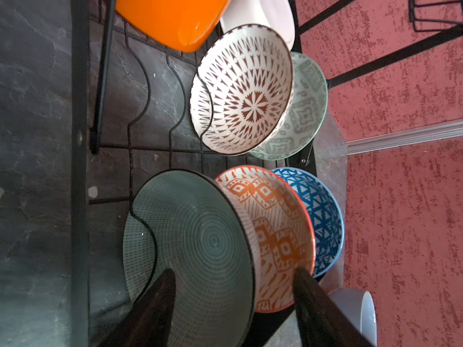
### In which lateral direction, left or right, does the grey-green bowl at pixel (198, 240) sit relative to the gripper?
To grasp the grey-green bowl at pixel (198, 240), the jaws have to slide left.

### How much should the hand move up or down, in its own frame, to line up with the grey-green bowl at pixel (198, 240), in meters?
In the gripper frame, the vertical correction needed to align with the grey-green bowl at pixel (198, 240) is 0.030 m down.

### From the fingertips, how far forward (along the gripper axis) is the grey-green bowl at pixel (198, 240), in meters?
Along the gripper's pointing direction, the grey-green bowl at pixel (198, 240) lies ahead of the fingertips by 0.053 m.

